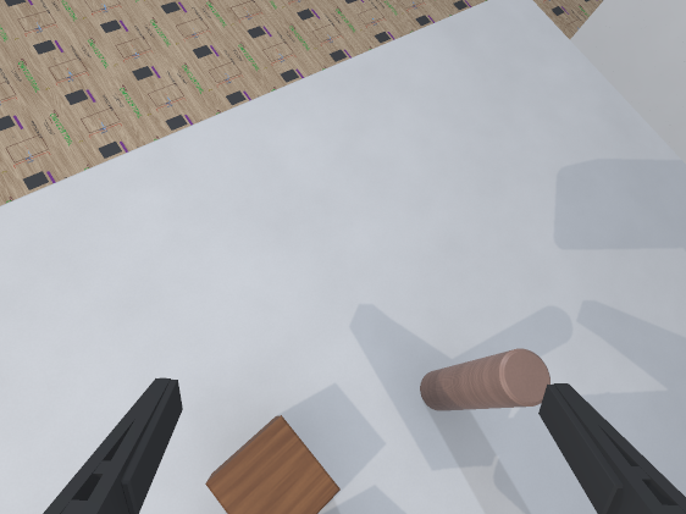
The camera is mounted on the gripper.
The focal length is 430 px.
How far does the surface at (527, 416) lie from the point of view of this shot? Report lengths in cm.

about 21.9 centimeters

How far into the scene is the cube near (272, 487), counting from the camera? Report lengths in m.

about 0.153 meters

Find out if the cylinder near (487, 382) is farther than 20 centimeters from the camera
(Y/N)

N

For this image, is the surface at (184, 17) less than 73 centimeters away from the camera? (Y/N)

N

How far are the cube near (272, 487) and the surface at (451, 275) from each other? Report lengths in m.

about 0.140 meters

